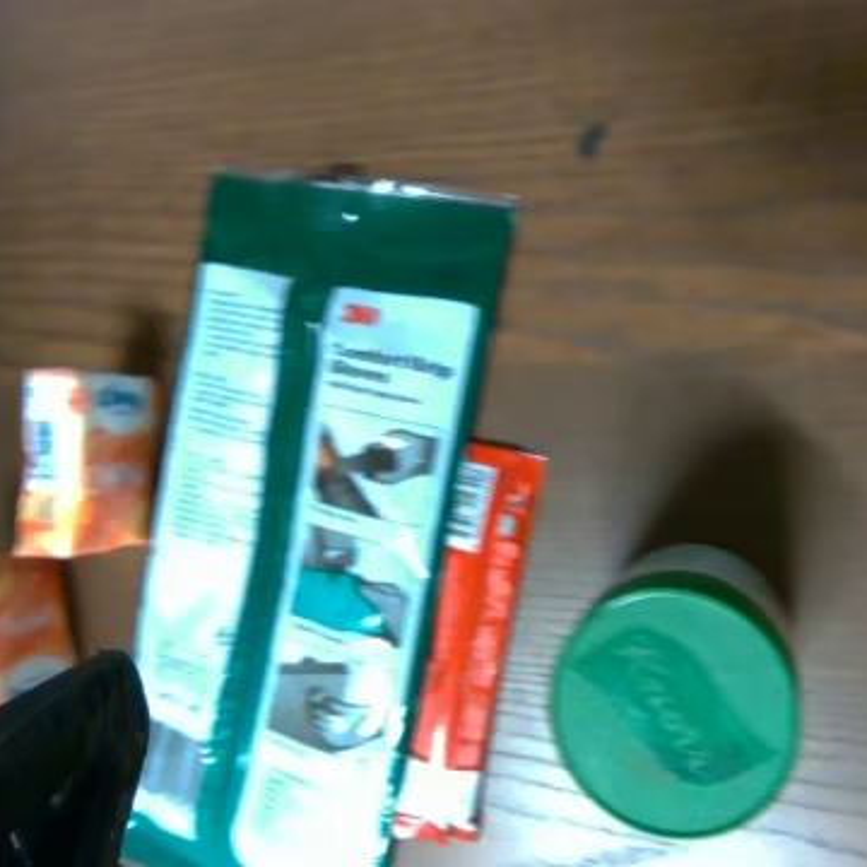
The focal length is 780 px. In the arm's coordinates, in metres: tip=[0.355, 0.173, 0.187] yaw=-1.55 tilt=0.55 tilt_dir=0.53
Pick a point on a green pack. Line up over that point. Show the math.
Green pack: at (350, 273)
Spot straight below the gripper: (655, 584)
Gap right in the picture: about -0.131 m
Gap up in the picture: about 0.107 m
Picture right, in the arm's axes = (cos(yaw), sin(yaw)) = (cos(-1.55), sin(-1.55)) = (0.021, -1.000)
Picture up, in the arm's axes = (-sin(yaw), cos(yaw)) = (1.000, 0.021)
Move = gap right * picture right + gap up * picture up = -0.131 * (0.021, -1.000) + 0.107 * (1.000, 0.021) = (0.104, 0.133) m
New position = tip + move = (0.355, 0.173) + (0.104, 0.133) = (0.459, 0.306) m
Length of the move = sqrt(0.104^2 + 0.133^2) = 0.169 m
Lined up already (within 0.02 m)? 0.169 >= 0.02, so no
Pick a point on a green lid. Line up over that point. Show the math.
Green lid: at (675, 721)
Spot straight below the gripper: (655, 584)
Gap right in the picture: about 0.005 m
Gap up in the picture: about -0.035 m
Picture right, in the arm's axes = (cos(yaw), sin(yaw)) = (cos(-1.55), sin(-1.55)) = (0.021, -1.000)
Picture up, in the arm's axes = (-sin(yaw), cos(yaw)) = (1.000, 0.021)
Move = gap right * picture right + gap up * picture up = 0.005 * (0.021, -1.000) + (-0.035) * (1.000, 0.021) = (-0.035, -0.006) m
New position = tip + move = (0.355, 0.173) + (-0.035, -0.006) = (0.320, 0.167) m
Length of the move = sqrt((-0.035)^2 + (-0.006)^2) = 0.036 m
Lined up already (within 0.02 m)? 0.036 >= 0.02, so no
